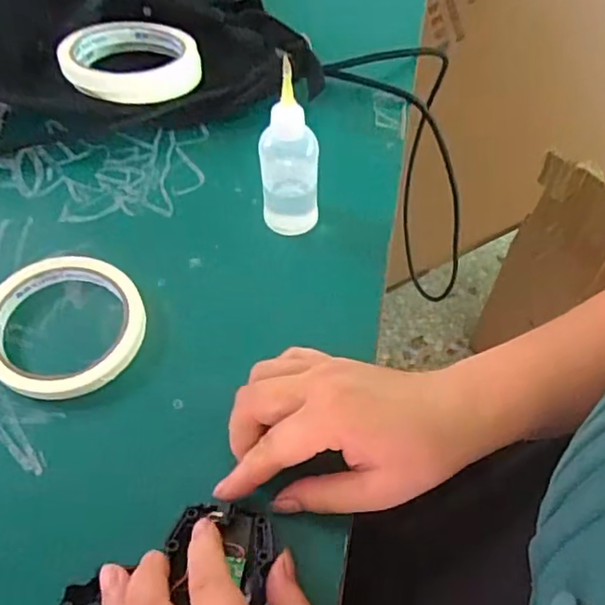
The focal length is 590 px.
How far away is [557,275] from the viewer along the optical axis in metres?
0.90

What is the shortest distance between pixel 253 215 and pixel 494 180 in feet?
3.13

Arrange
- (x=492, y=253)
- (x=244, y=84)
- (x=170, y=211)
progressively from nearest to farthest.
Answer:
(x=170, y=211)
(x=244, y=84)
(x=492, y=253)

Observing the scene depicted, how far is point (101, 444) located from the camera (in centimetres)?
34.8

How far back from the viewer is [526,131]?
1.23 m

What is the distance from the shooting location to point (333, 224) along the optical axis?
432 mm

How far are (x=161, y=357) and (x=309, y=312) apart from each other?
9.8 cm

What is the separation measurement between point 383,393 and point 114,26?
1.232 feet

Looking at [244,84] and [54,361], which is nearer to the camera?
[54,361]

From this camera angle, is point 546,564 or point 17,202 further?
point 17,202

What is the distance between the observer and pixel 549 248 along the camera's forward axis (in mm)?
891

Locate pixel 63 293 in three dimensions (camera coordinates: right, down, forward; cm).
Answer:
(-15.2, -0.3, 39.6)

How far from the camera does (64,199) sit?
0.44 meters

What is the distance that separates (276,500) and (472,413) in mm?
113

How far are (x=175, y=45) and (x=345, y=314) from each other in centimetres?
25.7

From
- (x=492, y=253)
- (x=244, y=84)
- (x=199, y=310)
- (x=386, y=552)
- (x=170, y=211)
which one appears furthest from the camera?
(x=492, y=253)

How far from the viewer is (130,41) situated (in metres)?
0.51

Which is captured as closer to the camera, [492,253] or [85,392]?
[85,392]

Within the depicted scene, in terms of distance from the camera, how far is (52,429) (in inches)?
13.60

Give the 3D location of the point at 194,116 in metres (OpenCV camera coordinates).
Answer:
(-0.079, -0.133, 0.476)

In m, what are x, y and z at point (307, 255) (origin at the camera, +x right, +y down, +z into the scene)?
(0.005, -0.029, 0.418)

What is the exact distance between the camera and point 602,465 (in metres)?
0.20

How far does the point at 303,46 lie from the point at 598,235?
0.51m
